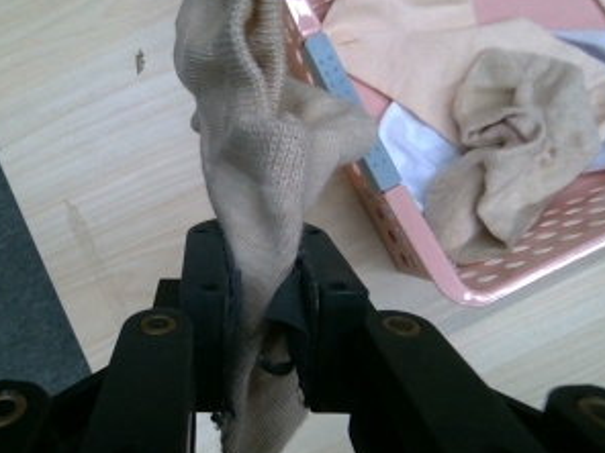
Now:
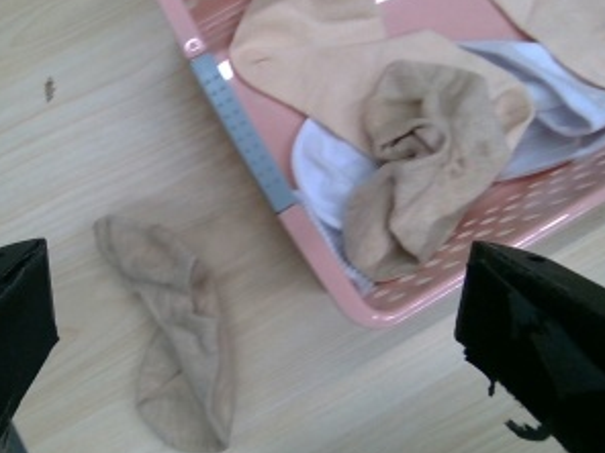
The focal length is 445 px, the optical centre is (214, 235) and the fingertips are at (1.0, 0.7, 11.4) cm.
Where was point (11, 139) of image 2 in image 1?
[101, 109]
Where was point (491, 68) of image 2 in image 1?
[587, 59]
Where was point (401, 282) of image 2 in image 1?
[486, 265]
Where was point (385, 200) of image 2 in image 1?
[474, 186]
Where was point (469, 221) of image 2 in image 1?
[550, 210]
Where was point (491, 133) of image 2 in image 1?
[586, 125]
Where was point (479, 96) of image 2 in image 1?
[576, 87]
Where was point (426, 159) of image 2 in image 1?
[521, 148]
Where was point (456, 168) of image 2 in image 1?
[547, 158]
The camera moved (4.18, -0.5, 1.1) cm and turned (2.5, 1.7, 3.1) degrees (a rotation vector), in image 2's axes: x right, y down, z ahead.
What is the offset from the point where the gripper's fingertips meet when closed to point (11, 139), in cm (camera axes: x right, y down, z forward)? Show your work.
Match in image 1: (101, 109)
Lens distortion: small
With the camera's turn undone = (101, 109) rotated by (-2.5, -1.7, -3.1) degrees = (82, 135)
Parallax in x = 82 − 11 = 71 px
Pixels from centre = 82 − 214 = -132 px
Depth = (focal length × move right − pixels from centre × move ahead) ÷ parallax = (445 × 4.18 − (-132) × 1.1) ÷ 71 = (1860.1 − (-145.2)) ÷ 71 = 2005.3 ÷ 71 = 28.2 cm
Right of the camera = (x − centre x) × depth ÷ focal length = (11 − 214) × 28.2 ÷ 445 = -12.9 cm
Down from the camera = (y − centre y) × depth ÷ focal length = (139 − 235) × 28.2 ÷ 445 = -6.1 cm
Offset = (right, down, depth) − fingertips = (-12.9, -6.1, 28.2) − (1.0, 0.7, 11.4) = (-13.9, -6.8, 16.8) cm
Between the fingers? no
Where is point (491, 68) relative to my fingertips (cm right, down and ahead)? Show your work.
Match in image 1: (587, 59)
Lens distortion: small
With the camera's turn undone = (587, 59) rotated by (-2.5, -1.7, -3.1) degrees = (550, 66)
Parallax in x = 550 − 491 = 59 px
Pixels from centre = 550 − 214 = 336 px
Depth = (focal length × move right − pixels from centre × move ahead) ÷ parallax = (445 × 4.18 − 336 × 1.1) ÷ 59 = (1860.1 − 369.6) ÷ 59 = 1490.5 ÷ 59 = 25.3 cm
Right of the camera ≈ 15.9 cm
Down from the camera ≈ -9.6 cm
Offset = (right, down, depth) − fingertips = (15.9, -9.6, 25.3) − (1.0, 0.7, 11.4) = (14.9, -10.3, 13.9) cm
Between the fingers? no
